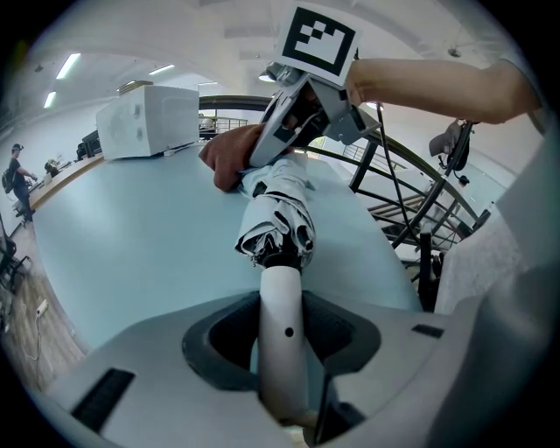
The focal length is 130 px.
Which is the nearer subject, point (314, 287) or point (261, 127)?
point (314, 287)

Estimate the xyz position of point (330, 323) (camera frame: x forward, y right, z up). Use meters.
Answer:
(0.064, 0.029, -0.056)

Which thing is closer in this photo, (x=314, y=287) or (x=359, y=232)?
(x=314, y=287)

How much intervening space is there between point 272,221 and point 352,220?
17.9 cm

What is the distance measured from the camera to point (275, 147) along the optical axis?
145mm

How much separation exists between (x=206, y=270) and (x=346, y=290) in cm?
14.3

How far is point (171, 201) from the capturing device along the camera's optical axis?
0.612 ft

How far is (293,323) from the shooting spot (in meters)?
0.08

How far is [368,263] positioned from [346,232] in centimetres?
5.9

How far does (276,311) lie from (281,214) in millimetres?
74

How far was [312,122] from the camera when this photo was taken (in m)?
0.14

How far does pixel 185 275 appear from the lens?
109mm

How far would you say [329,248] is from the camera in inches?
6.35

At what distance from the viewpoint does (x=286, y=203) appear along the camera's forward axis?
113mm

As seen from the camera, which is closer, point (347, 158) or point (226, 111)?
point (347, 158)

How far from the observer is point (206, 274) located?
0.12 m

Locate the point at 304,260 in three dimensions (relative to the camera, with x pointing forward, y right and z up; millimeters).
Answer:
(109, 21, -29)

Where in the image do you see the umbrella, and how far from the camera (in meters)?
[278, 223], 0.105 meters
